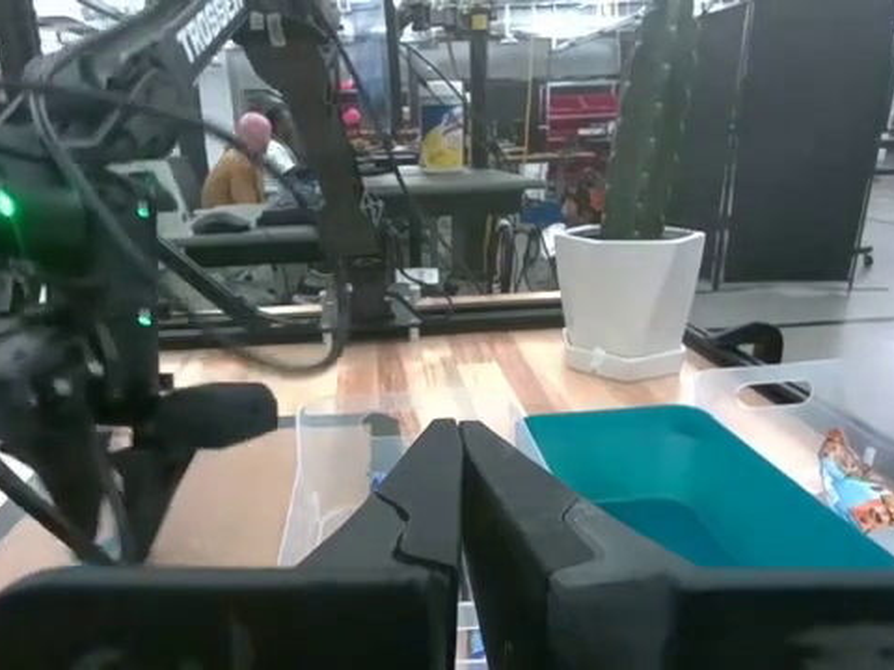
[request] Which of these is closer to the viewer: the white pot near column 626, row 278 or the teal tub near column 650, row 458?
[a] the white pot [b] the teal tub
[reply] [b]
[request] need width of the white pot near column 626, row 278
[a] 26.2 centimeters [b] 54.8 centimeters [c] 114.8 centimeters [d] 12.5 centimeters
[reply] [d]
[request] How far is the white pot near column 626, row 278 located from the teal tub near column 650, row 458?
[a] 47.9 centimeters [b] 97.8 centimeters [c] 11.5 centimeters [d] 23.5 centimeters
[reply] [d]
